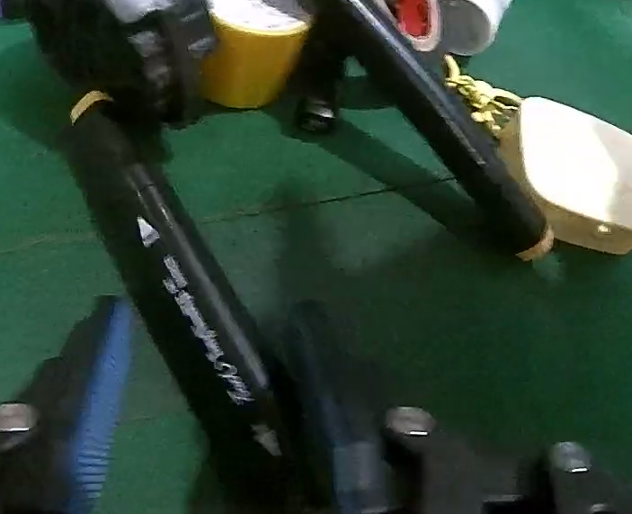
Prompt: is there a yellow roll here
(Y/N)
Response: Y

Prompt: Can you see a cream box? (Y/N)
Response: Y

